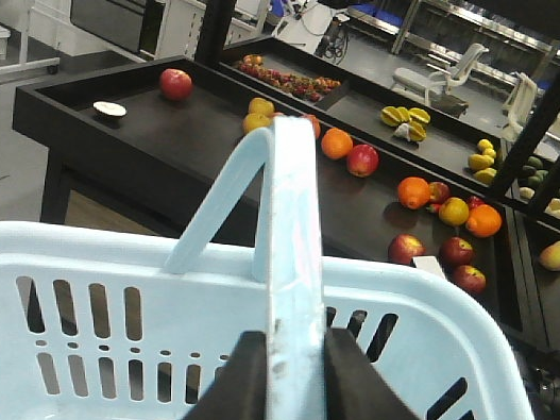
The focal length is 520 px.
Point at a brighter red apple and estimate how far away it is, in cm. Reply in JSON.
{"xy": [362, 158], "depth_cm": 151.1}
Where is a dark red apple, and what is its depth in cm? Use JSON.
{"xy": [175, 84], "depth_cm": 147.8}
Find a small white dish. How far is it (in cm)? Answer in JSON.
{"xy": [112, 111], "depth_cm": 125.9}
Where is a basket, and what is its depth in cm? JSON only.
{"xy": [69, 393], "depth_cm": 31.7}
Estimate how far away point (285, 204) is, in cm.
14.6
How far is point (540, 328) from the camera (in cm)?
104.2
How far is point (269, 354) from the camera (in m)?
0.12
